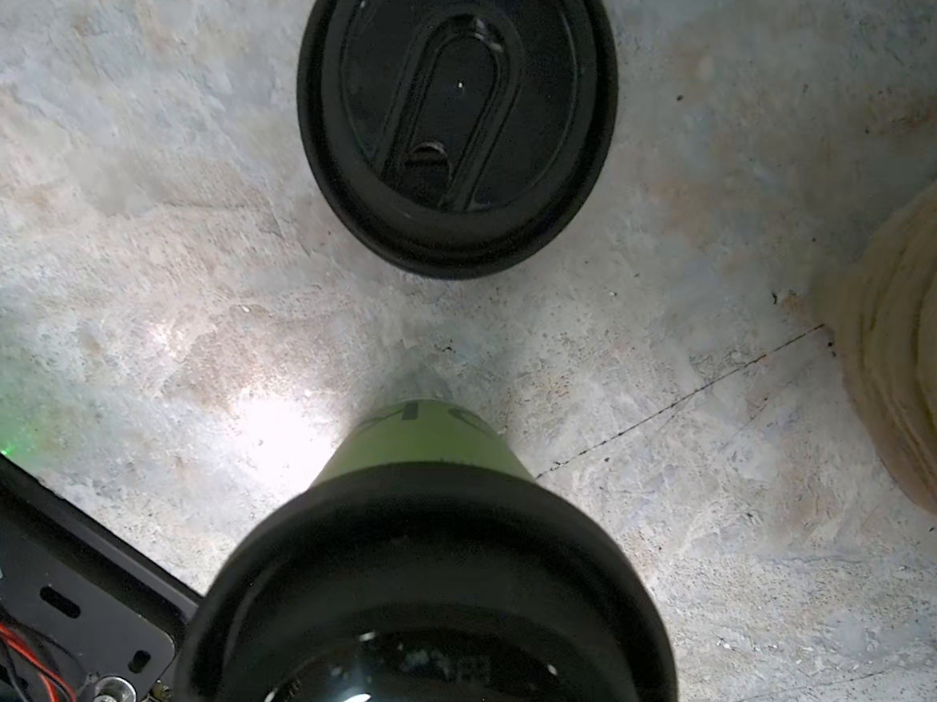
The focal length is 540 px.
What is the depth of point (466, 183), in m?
0.143
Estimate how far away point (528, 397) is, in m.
0.192
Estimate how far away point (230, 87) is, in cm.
16.4
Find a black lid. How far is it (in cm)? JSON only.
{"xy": [459, 52], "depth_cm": 13.8}
